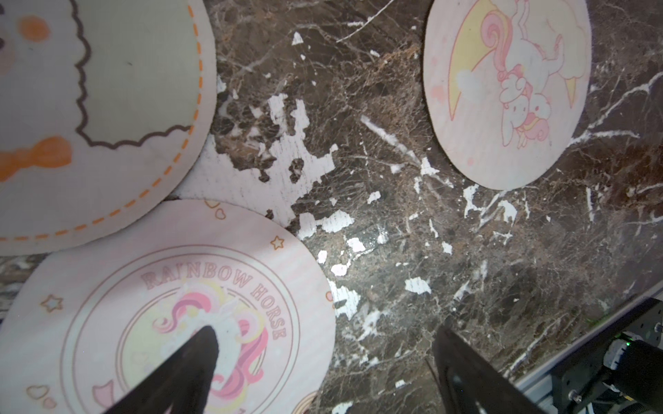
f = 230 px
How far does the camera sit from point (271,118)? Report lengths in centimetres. Depth: 13.8 centimetres.
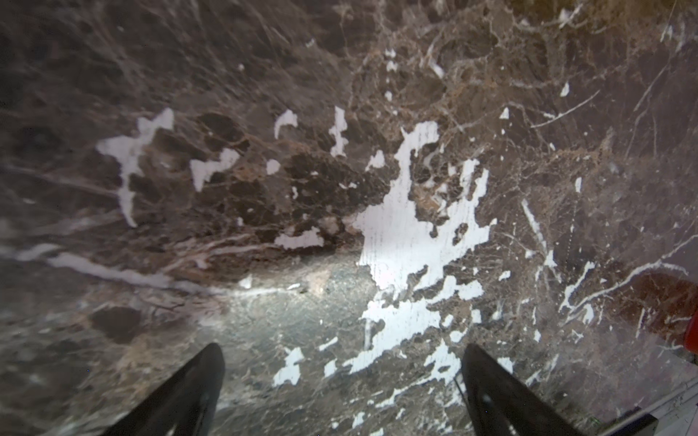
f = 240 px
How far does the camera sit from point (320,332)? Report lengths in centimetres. Depth: 13.4 centimetres.
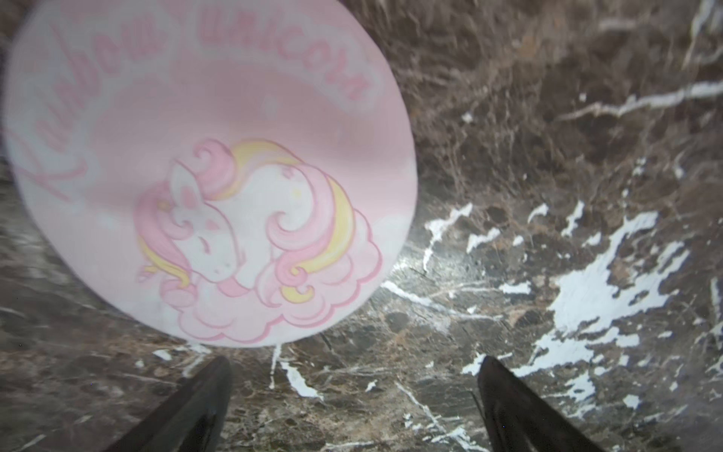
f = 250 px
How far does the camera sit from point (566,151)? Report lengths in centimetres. Depth: 13.2 centimetres.
